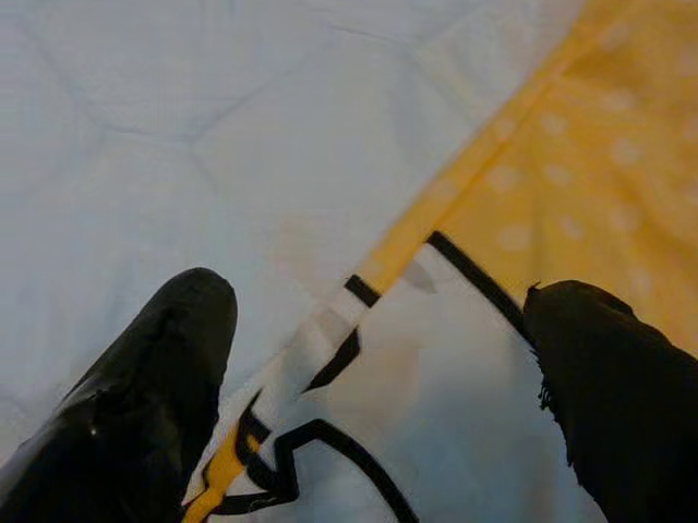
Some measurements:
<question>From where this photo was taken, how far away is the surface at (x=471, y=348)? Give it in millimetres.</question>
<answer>About 138mm</answer>
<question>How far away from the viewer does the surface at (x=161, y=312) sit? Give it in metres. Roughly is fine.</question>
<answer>About 0.08m</answer>
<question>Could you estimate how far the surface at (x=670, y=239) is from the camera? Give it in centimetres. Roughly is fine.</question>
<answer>About 14cm</answer>
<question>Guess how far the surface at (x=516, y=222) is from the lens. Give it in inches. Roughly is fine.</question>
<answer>About 6in</answer>
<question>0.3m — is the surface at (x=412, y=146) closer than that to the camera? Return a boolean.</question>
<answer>True</answer>
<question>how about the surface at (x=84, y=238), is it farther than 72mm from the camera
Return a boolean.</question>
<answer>True</answer>
